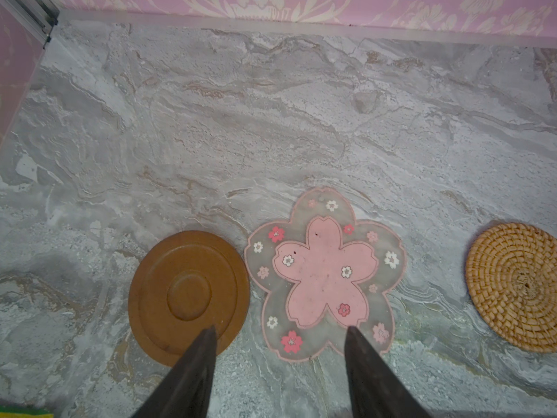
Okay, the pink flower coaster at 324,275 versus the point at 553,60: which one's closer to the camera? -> Should be the pink flower coaster at 324,275.
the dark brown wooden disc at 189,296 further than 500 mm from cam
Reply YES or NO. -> NO
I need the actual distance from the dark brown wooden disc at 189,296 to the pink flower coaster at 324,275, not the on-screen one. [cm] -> It's about 13 cm.
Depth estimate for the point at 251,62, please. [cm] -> Looks like 29 cm.
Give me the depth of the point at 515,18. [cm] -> Approximately 30 cm.
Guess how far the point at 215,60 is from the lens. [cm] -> It's roughly 29 cm from the lens.
